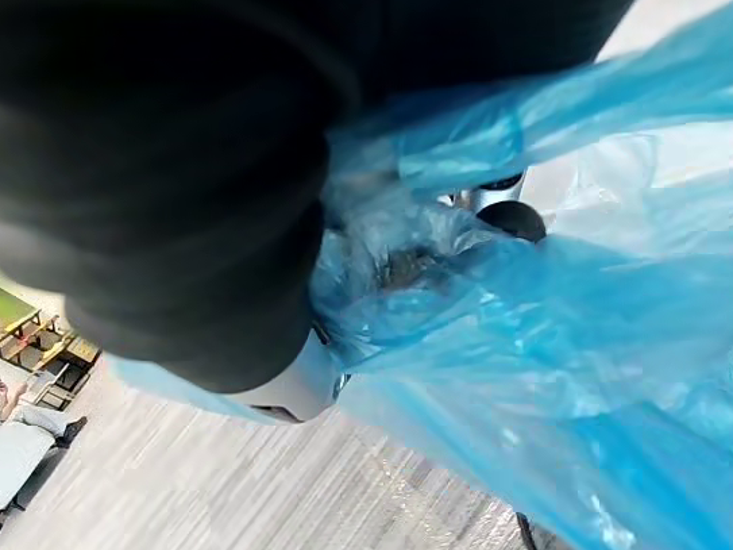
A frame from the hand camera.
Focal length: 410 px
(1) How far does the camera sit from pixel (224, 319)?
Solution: 7.4 centimeters
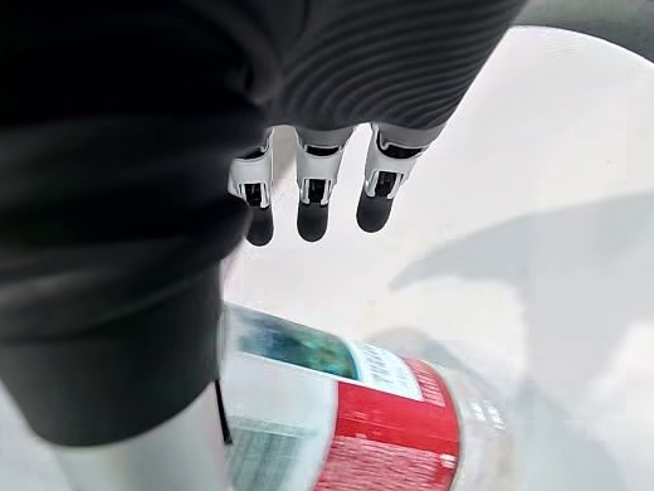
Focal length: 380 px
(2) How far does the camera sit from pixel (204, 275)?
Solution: 6.3 centimeters
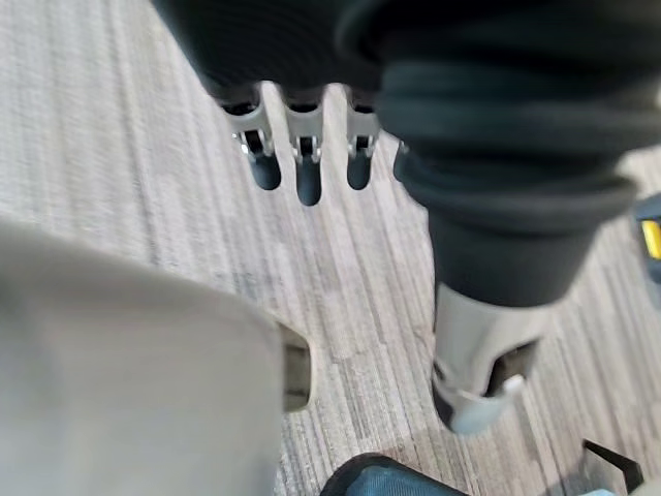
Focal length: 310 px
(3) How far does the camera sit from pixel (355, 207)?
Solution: 57.3 centimeters
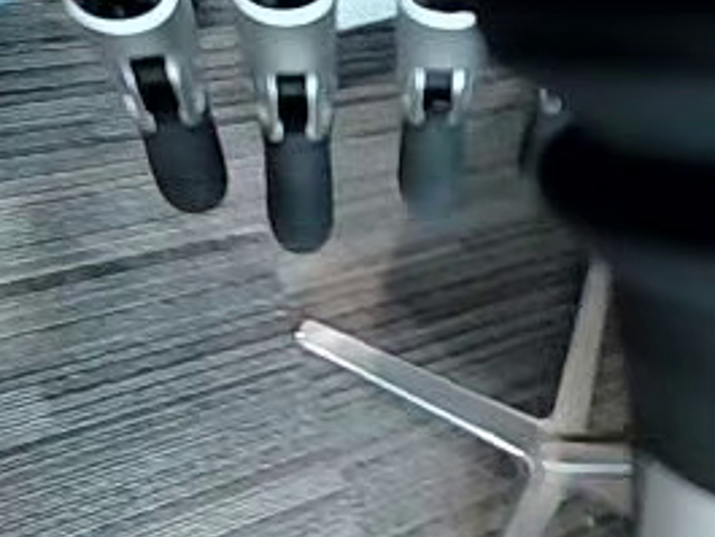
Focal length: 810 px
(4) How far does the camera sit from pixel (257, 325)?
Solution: 64.2 centimeters
